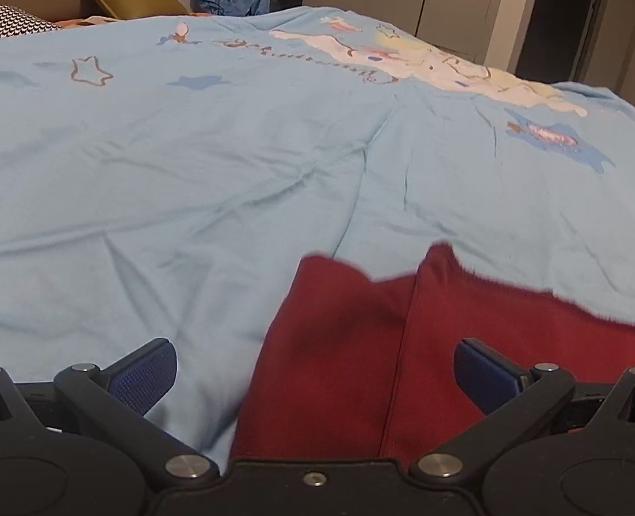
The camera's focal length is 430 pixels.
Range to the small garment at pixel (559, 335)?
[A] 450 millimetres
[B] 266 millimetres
B
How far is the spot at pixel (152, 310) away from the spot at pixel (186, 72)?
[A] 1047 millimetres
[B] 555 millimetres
B
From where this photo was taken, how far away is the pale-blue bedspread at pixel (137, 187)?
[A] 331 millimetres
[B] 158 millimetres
A
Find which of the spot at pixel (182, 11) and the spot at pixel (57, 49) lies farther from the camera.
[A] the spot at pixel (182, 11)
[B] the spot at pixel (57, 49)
A
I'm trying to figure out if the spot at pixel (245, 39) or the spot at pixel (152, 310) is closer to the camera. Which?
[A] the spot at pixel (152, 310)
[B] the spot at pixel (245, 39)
A
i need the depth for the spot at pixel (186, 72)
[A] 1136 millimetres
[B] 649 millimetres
B
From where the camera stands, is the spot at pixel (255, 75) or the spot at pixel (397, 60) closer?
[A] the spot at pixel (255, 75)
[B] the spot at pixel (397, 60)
A
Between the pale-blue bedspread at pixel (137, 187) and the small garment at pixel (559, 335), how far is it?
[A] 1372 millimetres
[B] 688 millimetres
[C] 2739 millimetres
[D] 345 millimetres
D
